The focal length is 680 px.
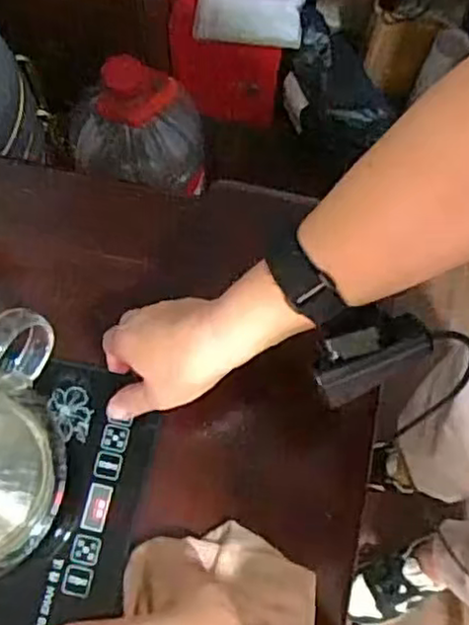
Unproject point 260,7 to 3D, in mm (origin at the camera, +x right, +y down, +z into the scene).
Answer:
(42, -527, 1166)

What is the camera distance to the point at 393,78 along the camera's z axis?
1.389 m

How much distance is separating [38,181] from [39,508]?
0.281m

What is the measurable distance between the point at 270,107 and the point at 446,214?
3.488 feet

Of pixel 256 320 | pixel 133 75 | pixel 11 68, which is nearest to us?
pixel 256 320

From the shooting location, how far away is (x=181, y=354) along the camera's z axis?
41.2 cm

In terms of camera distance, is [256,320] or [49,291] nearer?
[256,320]

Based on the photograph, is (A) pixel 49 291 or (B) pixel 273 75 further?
(B) pixel 273 75

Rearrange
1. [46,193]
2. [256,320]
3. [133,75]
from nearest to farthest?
[256,320] → [46,193] → [133,75]

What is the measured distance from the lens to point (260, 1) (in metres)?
1.167

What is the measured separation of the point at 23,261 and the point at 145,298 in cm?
10.9

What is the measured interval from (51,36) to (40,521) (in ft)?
3.494

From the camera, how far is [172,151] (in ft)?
3.627

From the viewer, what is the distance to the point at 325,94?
124.6 cm

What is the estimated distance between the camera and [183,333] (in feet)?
1.349

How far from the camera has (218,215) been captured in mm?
577

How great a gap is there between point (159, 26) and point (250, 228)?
82.0cm

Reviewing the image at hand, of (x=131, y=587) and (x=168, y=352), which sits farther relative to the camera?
(x=131, y=587)

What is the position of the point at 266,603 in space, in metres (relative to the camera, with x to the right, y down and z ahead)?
(0.020, 0.198, 0.465)

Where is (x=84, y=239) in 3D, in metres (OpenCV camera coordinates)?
(-0.130, -0.063, 0.575)

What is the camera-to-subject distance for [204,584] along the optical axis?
0.417m

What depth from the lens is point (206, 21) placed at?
3.831 ft

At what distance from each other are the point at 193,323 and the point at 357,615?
0.865 meters
